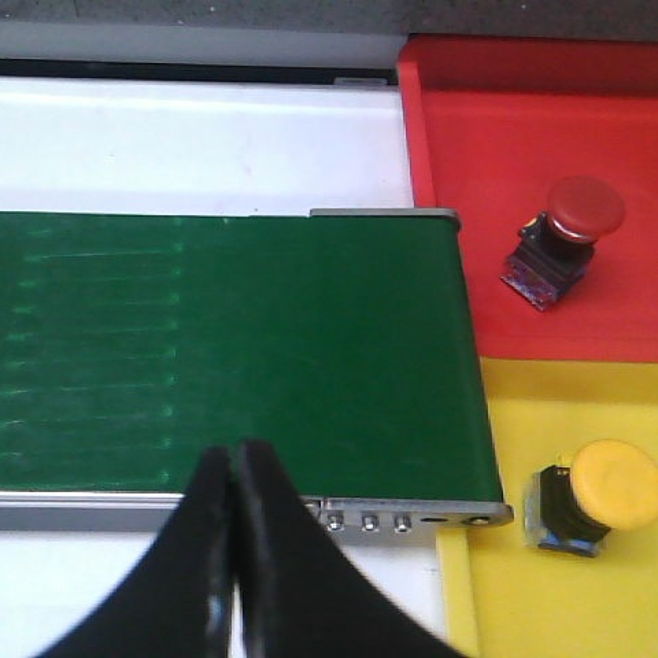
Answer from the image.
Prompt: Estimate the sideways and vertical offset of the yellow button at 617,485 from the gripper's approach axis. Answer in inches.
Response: Right: 6.0 in, down: 3.6 in

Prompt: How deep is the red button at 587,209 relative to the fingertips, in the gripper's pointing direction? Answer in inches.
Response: 9.7 in

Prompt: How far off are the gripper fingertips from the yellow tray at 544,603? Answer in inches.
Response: 10.9 in

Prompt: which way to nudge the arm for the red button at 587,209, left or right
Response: Right

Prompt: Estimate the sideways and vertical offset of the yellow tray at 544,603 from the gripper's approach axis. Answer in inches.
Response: Right: 5.7 in, down: 6.8 in

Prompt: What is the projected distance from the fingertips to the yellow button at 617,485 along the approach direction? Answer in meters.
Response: 0.137 m

